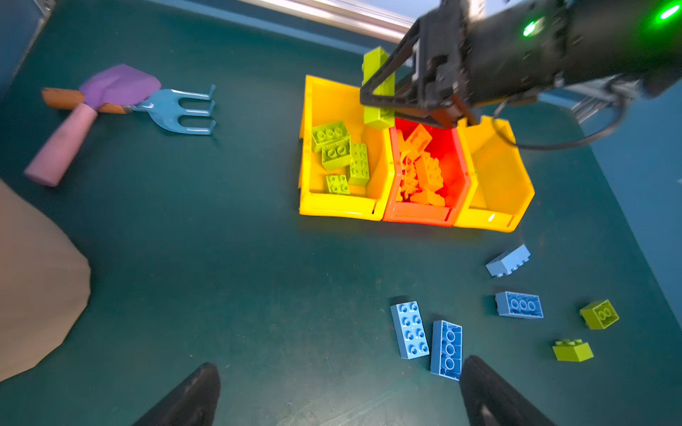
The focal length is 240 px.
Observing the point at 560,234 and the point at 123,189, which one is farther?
the point at 560,234

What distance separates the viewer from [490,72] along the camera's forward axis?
16.0 cm

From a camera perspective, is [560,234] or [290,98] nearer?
[290,98]

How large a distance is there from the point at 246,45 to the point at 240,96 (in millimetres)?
114

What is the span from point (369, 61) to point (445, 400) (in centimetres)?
38.3

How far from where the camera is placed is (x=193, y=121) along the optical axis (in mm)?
349

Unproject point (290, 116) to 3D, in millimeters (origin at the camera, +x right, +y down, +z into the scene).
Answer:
(-78, -174, 398)

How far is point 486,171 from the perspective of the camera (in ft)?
1.441

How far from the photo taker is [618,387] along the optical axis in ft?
1.257

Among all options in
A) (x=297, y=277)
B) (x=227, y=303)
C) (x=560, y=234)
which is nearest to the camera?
(x=227, y=303)

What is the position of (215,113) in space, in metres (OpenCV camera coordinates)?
(-0.187, -0.165, 0.365)

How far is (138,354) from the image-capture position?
246 mm

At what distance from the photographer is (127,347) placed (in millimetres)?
245

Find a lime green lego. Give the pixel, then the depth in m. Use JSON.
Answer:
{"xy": [379, 117], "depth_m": 0.235}

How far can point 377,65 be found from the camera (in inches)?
9.04

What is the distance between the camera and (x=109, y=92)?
1.033ft

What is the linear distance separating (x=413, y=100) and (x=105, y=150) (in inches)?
14.85

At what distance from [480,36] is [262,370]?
342 mm
